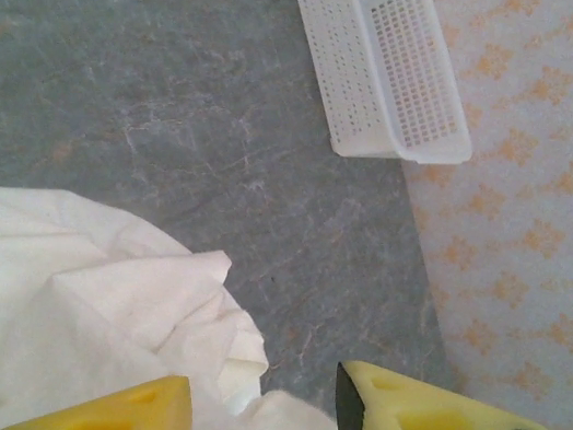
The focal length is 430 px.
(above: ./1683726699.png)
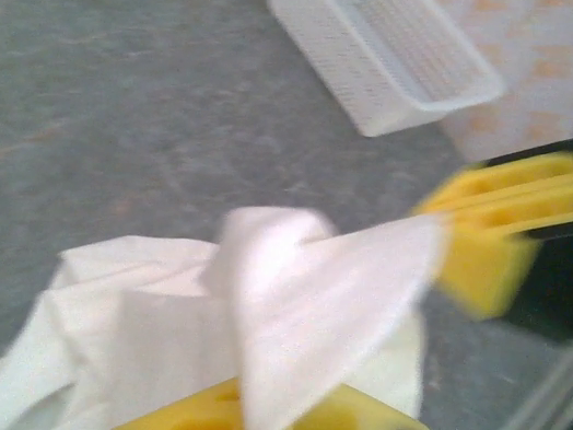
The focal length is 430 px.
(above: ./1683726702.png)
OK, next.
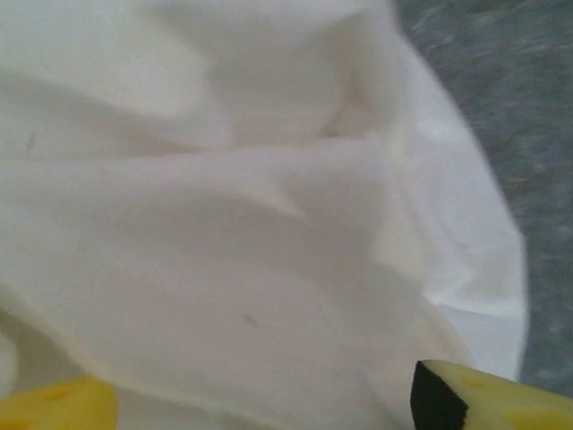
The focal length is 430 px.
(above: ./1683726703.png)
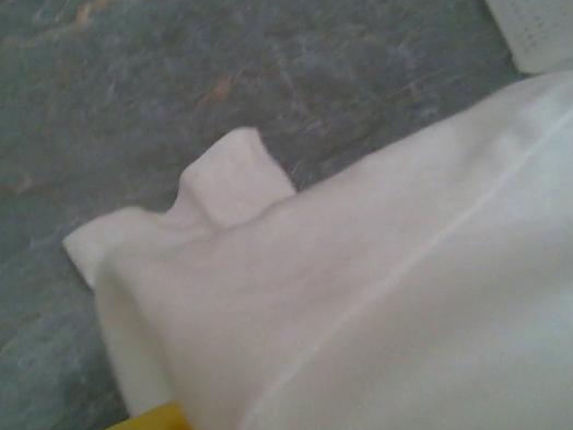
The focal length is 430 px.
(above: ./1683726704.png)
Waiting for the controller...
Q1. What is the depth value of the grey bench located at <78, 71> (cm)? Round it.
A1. Approximately 29 cm.

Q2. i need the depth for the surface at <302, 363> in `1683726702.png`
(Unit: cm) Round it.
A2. Looks like 8 cm.

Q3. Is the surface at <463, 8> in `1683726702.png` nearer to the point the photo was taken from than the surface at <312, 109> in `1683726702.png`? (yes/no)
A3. No.

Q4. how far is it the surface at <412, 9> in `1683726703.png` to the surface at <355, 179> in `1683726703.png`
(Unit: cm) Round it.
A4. Straight line: 8 cm.

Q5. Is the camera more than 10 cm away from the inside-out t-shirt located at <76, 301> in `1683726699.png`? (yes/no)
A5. Yes.

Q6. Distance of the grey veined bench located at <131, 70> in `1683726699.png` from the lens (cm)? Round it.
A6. Looks like 39 cm.

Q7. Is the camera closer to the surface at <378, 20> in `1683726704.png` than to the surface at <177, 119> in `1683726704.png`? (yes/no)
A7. No.

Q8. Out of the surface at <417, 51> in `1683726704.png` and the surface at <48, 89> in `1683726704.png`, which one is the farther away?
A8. It's the surface at <417, 51> in `1683726704.png`.

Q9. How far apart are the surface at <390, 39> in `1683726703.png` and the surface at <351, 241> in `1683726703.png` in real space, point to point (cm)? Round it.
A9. Somewhere around 9 cm.

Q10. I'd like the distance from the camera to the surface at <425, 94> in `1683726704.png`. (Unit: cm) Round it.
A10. 43 cm, roughly.

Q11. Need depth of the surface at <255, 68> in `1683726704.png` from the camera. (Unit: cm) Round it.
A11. Somewhere near 36 cm.

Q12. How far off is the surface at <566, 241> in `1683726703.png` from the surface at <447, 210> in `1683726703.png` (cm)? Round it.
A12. Best guess: 7 cm.

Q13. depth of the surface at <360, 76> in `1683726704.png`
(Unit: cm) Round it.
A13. About 40 cm.

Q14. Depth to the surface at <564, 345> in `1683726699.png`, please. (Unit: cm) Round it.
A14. Somewhere near 65 cm.

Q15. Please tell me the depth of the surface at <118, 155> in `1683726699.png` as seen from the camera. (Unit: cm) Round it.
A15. 36 cm, roughly.

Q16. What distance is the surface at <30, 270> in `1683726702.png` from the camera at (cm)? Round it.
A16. I'd estimate 32 cm.

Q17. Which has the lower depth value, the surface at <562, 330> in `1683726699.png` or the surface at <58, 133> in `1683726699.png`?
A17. It's the surface at <58, 133> in `1683726699.png`.

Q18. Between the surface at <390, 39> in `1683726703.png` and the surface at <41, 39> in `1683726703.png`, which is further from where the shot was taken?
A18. It would be the surface at <390, 39> in `1683726703.png`.

